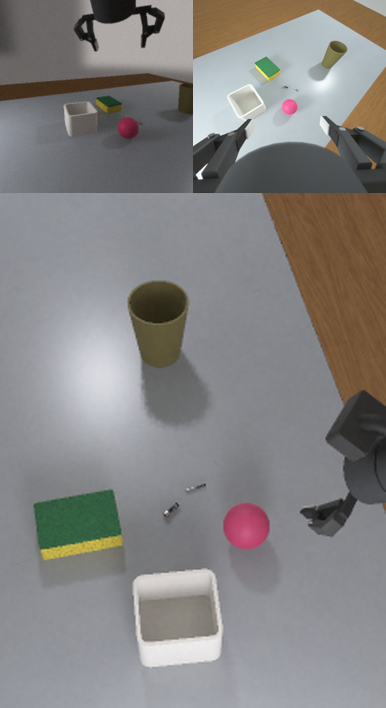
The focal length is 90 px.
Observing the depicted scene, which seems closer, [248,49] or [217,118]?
[217,118]

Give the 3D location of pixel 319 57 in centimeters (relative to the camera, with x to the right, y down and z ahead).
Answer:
(16.5, -21.8, 49.3)

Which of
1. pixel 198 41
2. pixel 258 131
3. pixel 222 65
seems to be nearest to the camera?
pixel 258 131

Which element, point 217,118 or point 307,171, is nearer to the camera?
point 307,171

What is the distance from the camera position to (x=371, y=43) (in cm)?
60.2

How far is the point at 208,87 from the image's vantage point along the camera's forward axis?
35.6 centimetres

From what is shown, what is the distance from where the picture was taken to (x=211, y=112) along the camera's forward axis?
31.8 cm

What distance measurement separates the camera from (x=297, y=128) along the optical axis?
1.068 feet

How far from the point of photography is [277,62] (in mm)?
447

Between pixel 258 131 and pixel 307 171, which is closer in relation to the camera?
pixel 307 171

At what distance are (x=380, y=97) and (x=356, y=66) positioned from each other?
58.88 inches

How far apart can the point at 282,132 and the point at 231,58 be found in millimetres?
412

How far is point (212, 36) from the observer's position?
1.67 metres

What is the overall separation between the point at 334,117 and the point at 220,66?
54.0 cm

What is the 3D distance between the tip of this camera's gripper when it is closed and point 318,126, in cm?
27.2

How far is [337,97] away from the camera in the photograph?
1.300 ft

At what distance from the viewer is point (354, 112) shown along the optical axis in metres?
1.32

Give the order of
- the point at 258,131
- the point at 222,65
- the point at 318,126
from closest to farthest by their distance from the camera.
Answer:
the point at 258,131 → the point at 318,126 → the point at 222,65

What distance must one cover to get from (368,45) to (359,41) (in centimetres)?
6.1

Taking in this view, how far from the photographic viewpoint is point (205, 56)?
1.367 feet

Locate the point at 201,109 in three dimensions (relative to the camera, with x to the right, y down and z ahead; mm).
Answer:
(-313, 46, 319)

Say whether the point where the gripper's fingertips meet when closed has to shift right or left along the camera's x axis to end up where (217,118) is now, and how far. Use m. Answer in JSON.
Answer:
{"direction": "left", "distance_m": 0.247}

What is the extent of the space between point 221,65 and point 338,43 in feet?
1.78

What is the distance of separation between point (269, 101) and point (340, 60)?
0.45 m

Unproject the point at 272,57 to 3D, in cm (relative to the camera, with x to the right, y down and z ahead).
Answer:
(-8.6, -20.0, 45.7)

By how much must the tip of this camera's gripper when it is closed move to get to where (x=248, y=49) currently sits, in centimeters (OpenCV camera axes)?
(-21.2, -27.0, 36.0)

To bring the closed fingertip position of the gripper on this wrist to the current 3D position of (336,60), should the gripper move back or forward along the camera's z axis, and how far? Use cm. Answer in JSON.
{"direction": "forward", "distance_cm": 30.7}
